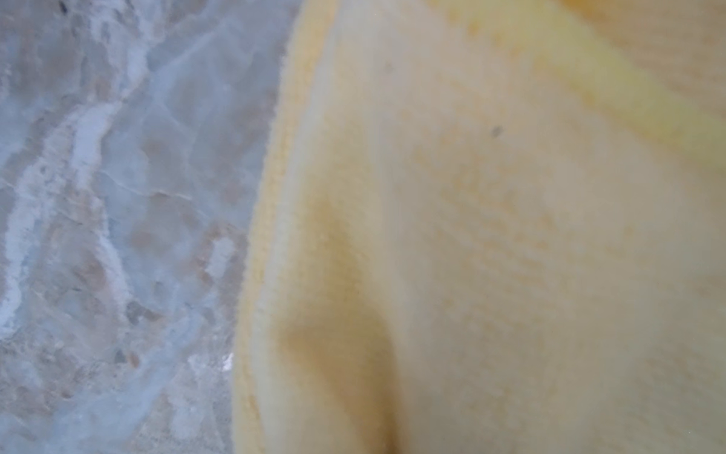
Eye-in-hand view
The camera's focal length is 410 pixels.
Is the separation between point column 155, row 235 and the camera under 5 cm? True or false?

false

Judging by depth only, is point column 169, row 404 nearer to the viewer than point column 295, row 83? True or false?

false

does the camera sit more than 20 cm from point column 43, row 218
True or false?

false

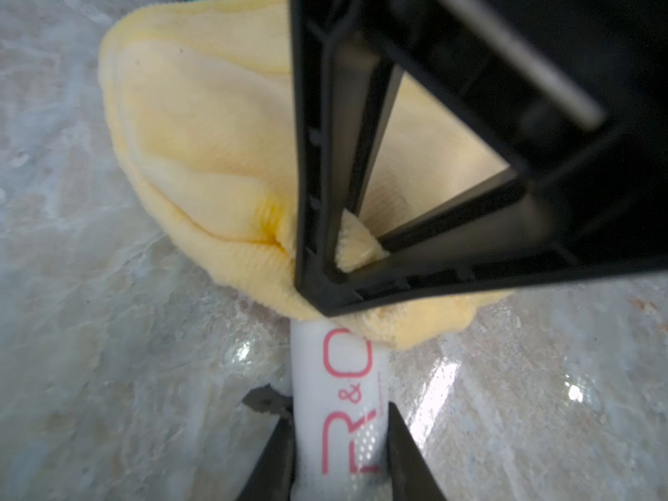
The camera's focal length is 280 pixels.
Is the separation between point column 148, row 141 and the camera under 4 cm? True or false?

false

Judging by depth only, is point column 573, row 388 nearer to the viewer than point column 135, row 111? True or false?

false

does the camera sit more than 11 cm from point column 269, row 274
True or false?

false

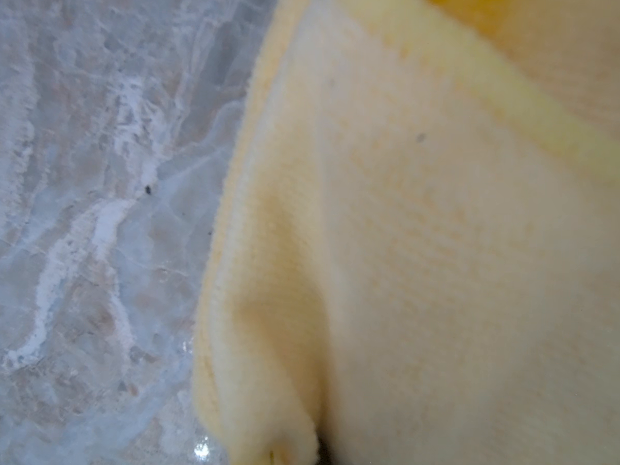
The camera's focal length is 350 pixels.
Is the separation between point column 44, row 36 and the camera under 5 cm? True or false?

false

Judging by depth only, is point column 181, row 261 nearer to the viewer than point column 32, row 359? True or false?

true

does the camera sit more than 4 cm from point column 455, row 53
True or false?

true

